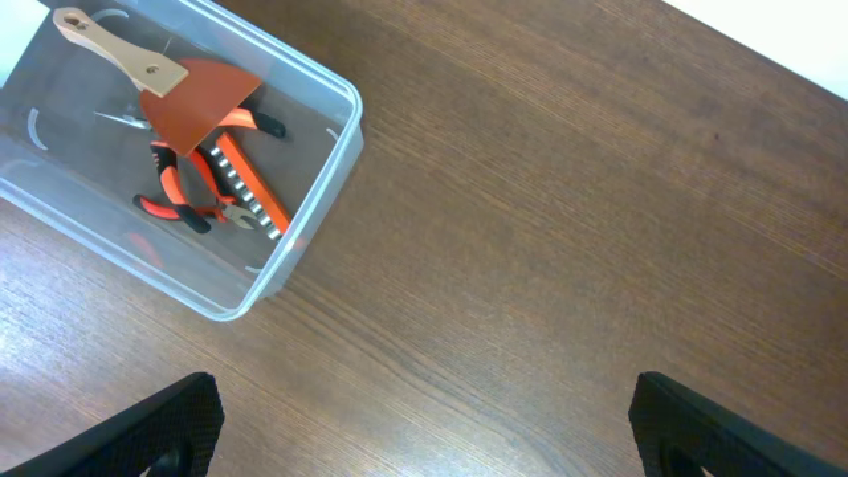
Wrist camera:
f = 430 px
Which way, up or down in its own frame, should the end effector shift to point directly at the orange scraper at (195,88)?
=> Shift up.
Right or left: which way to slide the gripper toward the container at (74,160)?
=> I'm going with left.
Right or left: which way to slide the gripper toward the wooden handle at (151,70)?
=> I'm going with left.
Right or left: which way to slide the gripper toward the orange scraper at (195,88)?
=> I'm going with left.
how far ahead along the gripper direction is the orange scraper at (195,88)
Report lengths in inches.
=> 12.5 inches or so.
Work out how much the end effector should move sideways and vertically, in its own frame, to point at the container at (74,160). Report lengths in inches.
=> Shift 12.6 inches left and 1.1 inches down.
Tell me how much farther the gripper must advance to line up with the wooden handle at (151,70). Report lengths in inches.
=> Close to 12.8 inches.
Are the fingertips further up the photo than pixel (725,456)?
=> Yes.
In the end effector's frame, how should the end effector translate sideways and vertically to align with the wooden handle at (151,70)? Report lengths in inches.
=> You'd move 9.3 inches left and 1.9 inches up.
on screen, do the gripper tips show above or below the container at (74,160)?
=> In the shot, the gripper tips are below the container at (74,160).
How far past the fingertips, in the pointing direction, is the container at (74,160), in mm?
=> Roughly 311 millimeters ahead of the tips.
